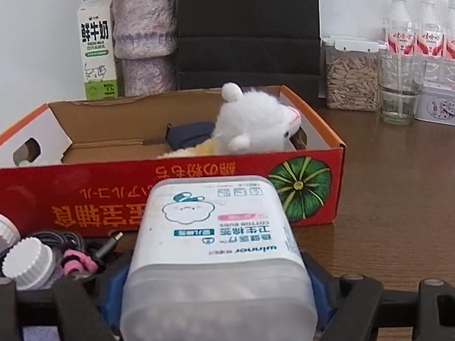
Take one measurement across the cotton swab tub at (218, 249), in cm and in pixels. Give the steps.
Physical size ≈ 5.4 cm
Edges: (129, 271), (305, 269)
Size in the image = √((305 − 129)² + (271 − 269)²) = 176 px
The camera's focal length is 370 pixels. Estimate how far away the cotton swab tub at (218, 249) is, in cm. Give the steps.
Distance = focal length × physical size ÷ size in the image = 370 × 5.4 ÷ 176 = 11.4 cm
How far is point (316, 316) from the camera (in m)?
0.101
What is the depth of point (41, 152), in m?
0.411
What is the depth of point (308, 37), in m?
0.579
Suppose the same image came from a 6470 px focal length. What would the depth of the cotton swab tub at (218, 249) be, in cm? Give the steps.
Distance = focal length × physical size ÷ size in the image = 6470 × 5.4 ÷ 176 = 198.5 cm
